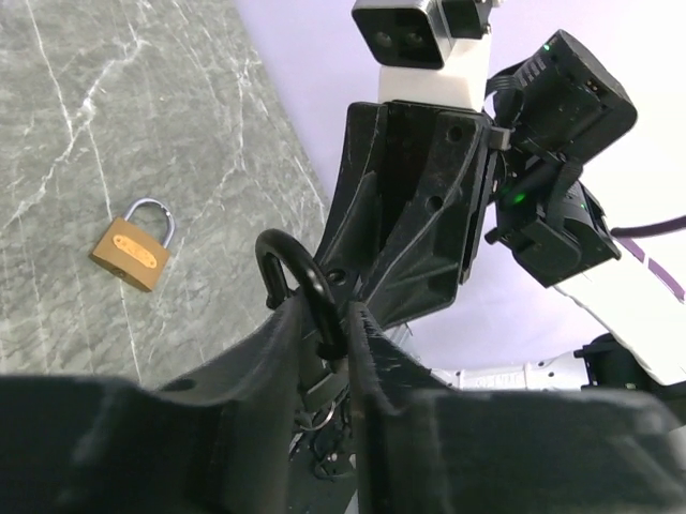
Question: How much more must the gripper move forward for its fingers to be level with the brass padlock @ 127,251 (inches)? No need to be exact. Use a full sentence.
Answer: Ignoring sideways offset, the brass padlock @ 127,251 is ahead of the fingertips along the gripper's axis by 7 inches.

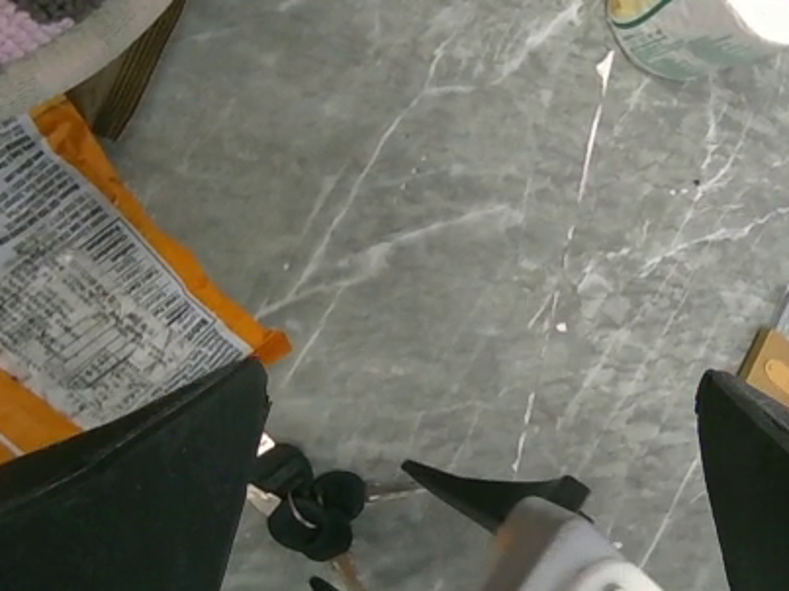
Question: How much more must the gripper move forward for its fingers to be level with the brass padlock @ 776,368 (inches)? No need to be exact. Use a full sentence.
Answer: Ignoring sideways offset, the brass padlock @ 776,368 is ahead of the fingertips along the gripper's axis by 8 inches.

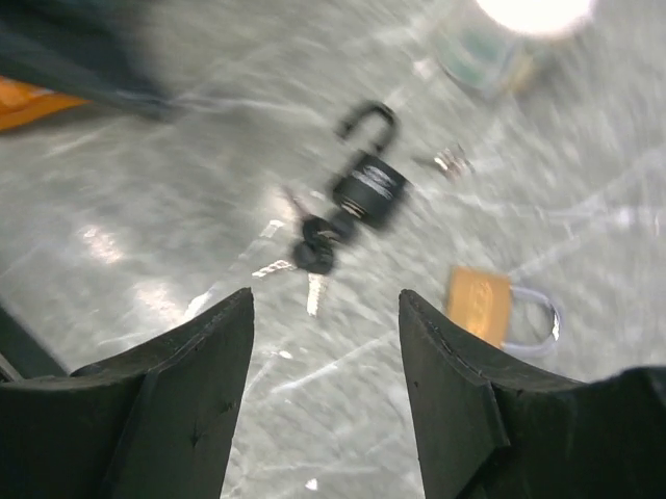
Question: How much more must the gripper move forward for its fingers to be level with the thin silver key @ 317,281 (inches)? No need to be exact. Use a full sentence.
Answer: Ignoring sideways offset, the thin silver key @ 317,281 is ahead of the fingertips along the gripper's axis by 5 inches.

